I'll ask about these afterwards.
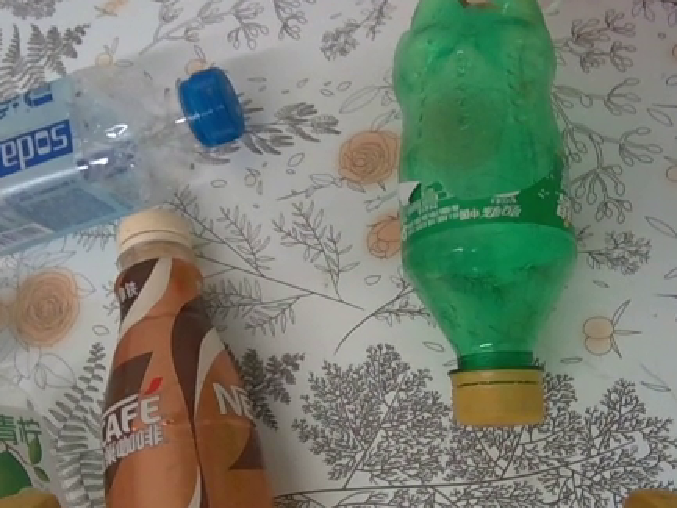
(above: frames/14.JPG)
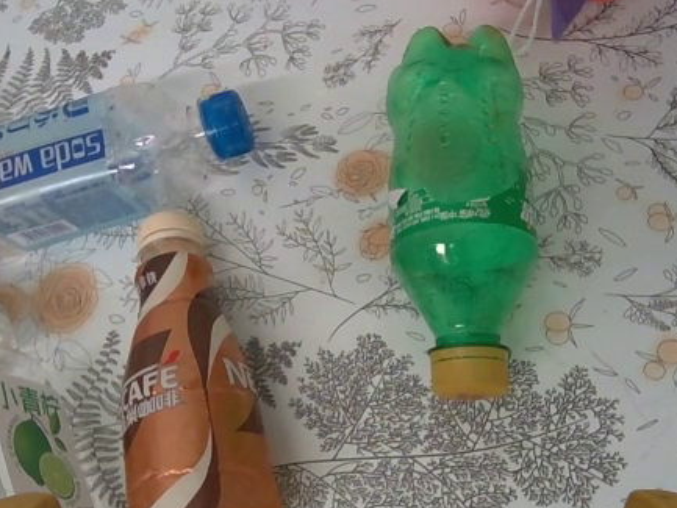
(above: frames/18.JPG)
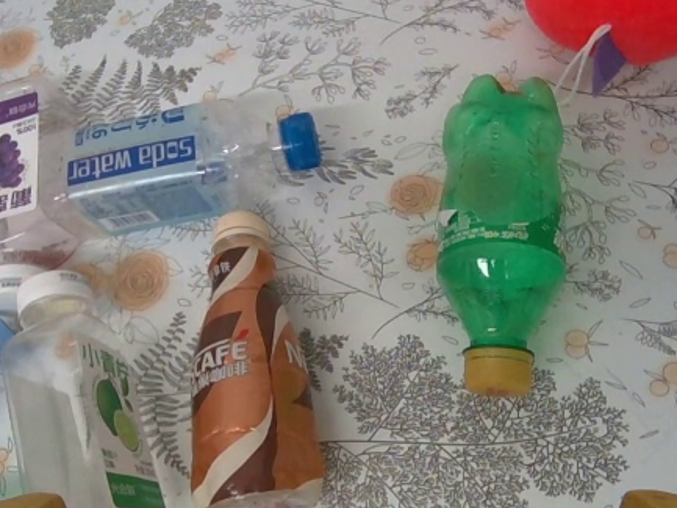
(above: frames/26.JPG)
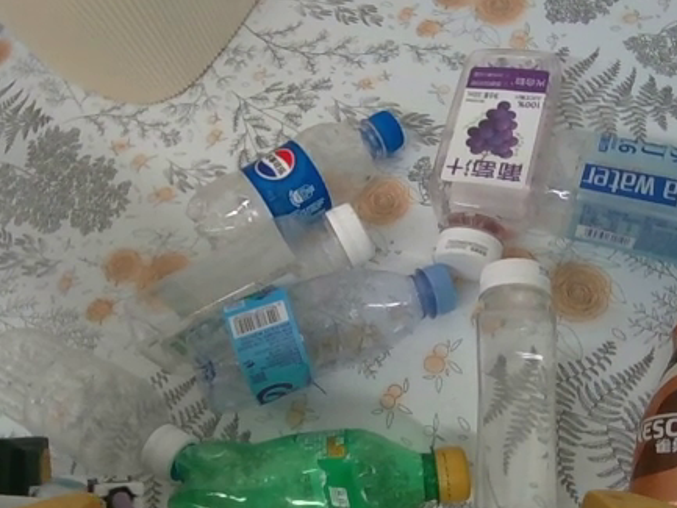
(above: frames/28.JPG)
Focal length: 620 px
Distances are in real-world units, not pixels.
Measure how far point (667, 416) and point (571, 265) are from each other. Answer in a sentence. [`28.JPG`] Taking depth into account, point (667, 416) and point (571, 265) are 4.8 inches apart.
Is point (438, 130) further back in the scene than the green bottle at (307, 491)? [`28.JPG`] Yes
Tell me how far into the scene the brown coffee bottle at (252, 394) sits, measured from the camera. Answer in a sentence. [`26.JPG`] From where the picture was taken, the brown coffee bottle at (252, 394) is about 10.7 inches away.
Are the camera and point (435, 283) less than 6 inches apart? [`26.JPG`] No
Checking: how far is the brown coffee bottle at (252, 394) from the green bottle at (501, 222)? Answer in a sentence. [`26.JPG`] The vector from the brown coffee bottle at (252, 394) to the green bottle at (501, 222) has a length of 5.4 inches.
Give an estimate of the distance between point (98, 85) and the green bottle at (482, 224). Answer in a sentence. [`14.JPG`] As the crow flies, point (98, 85) to the green bottle at (482, 224) is 6.8 inches.
